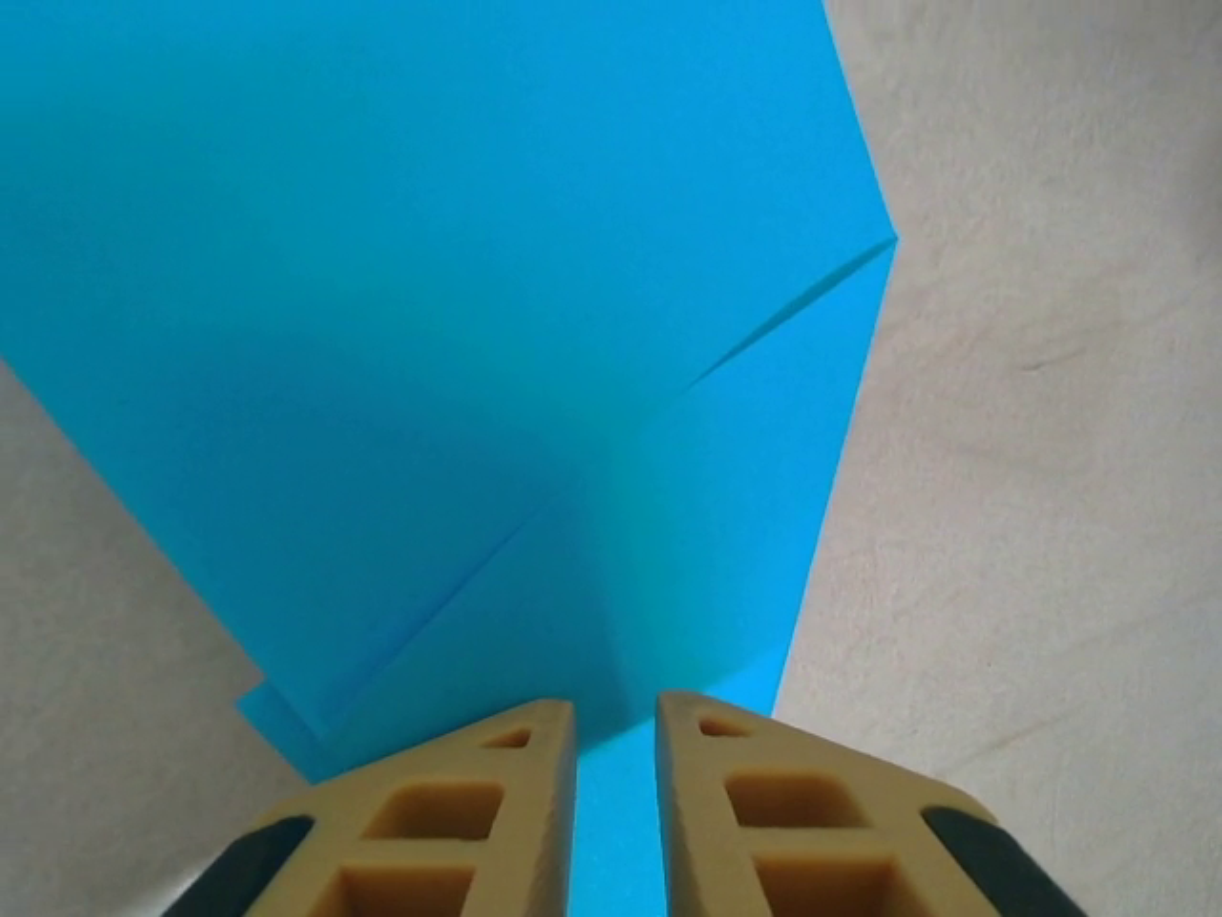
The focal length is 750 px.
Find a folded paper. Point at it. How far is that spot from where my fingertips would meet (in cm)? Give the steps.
Where the fingertips would meet: pixel (609, 725), depth ≈ 9.4 cm
Folded paper: pixel (480, 287), depth ≈ 8.1 cm
Ahead = object depth - fingertip depth = 8.1 - 9.4 = -1.3 cm
Right of the fingertips ≈ -1.4 cm
Down from the fingertips ≈ -5.2 cm
Total distance = sqrt(ahead^2 + right^2 + down^2) = sqrt((-1.3)^2 + (-1.4)^2 + (-5.2)^2) = 5.5 cm
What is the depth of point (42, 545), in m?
0.072
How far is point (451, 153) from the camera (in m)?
0.078
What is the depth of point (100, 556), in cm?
7.4
